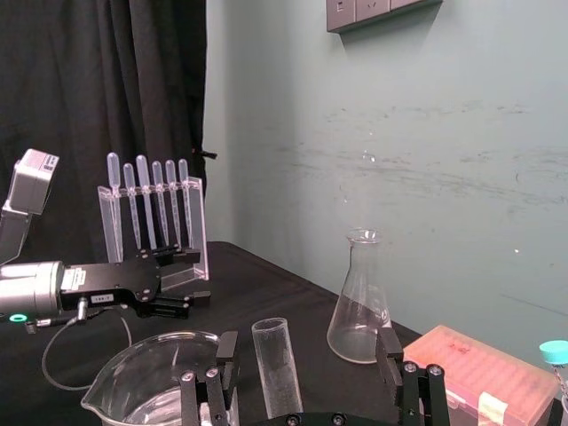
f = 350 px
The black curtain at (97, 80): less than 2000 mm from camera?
yes
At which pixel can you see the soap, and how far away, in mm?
soap not found
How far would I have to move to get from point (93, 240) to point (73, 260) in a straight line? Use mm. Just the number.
100
